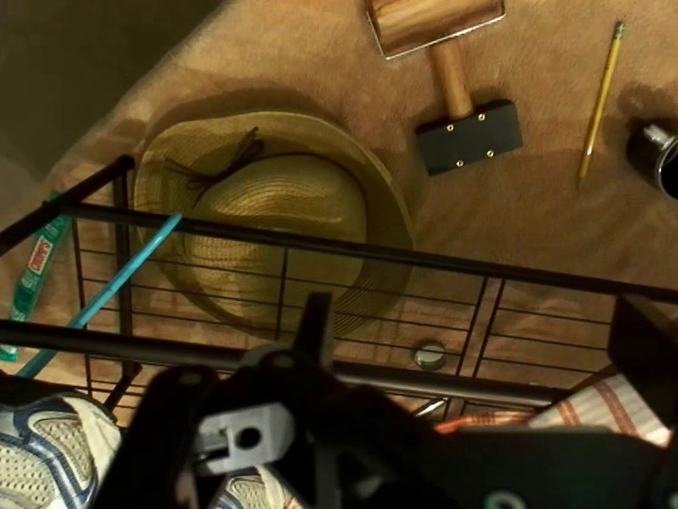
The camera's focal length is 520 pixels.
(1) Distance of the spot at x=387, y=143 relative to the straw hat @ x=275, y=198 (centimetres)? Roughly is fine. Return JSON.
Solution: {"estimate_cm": 15}
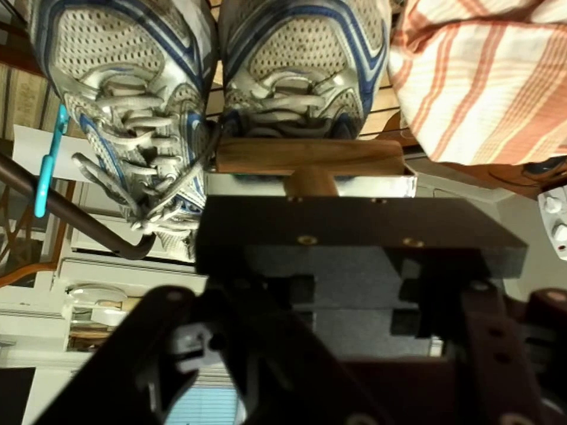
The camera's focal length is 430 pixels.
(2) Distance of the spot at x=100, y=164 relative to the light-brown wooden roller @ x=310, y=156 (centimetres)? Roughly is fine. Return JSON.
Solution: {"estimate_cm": 16}
